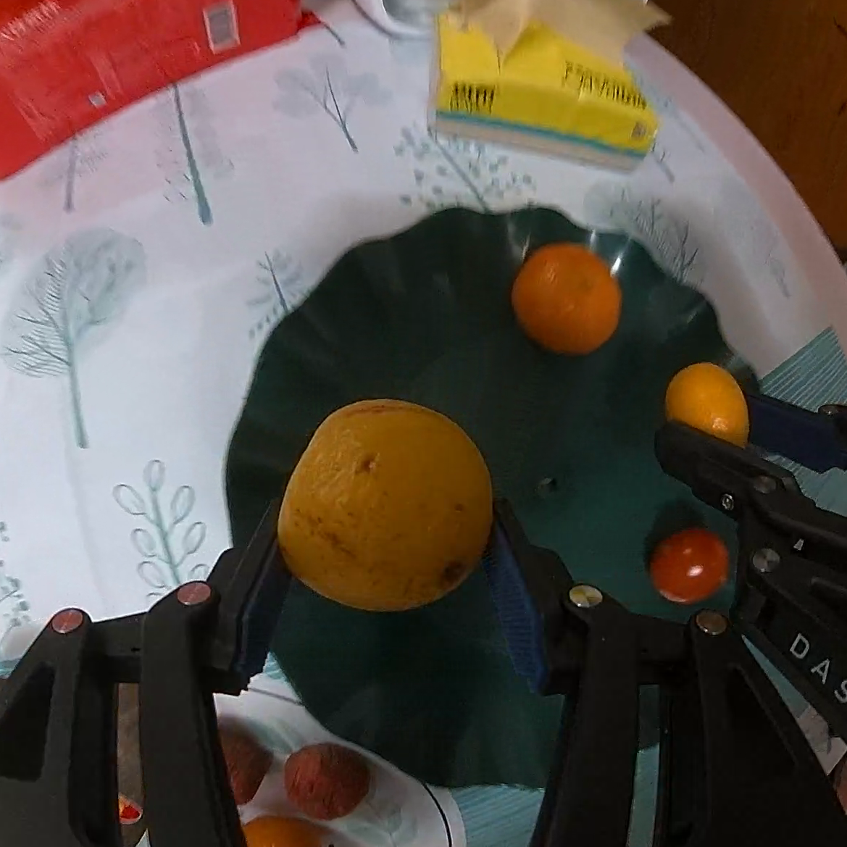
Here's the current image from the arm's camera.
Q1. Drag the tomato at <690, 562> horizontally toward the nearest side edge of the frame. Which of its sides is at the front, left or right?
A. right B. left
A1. A

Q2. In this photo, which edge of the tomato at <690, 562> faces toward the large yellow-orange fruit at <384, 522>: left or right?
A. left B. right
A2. A

